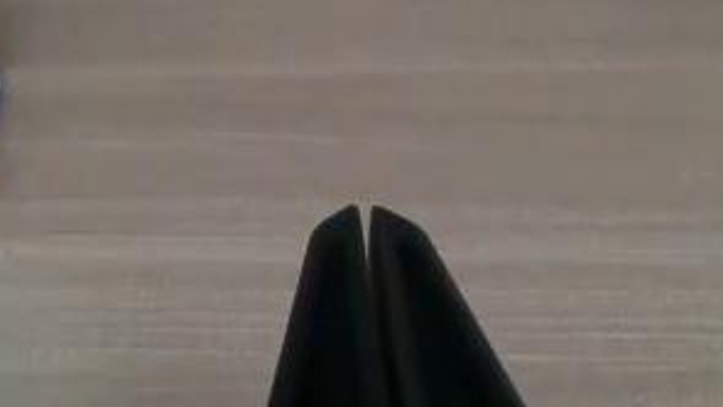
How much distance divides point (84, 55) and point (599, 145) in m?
0.327

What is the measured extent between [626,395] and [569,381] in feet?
0.090

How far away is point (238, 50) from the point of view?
526mm

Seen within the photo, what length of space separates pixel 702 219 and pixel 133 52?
35.9 cm

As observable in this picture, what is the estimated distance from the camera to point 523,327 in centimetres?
42.1

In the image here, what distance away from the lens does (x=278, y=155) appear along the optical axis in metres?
0.475

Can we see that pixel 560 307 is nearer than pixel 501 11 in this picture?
Yes

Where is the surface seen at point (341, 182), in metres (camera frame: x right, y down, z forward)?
(-0.013, -0.011, 0.467)

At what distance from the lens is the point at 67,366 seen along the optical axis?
0.386m

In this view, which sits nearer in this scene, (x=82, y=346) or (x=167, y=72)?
(x=82, y=346)

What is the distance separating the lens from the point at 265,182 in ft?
1.518

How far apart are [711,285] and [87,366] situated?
0.331m

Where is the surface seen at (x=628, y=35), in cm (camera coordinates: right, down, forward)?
(17.3, -10.9, 55.6)

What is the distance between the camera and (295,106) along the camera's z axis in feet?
1.638

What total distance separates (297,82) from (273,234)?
0.380 feet

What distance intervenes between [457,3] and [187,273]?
0.892ft

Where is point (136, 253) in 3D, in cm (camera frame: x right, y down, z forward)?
(-12.4, 2.7, 42.8)

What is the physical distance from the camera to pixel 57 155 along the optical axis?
0.465 metres

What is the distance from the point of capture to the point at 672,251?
1.493 ft

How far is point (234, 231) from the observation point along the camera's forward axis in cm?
44.1

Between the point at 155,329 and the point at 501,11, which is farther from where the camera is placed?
the point at 501,11
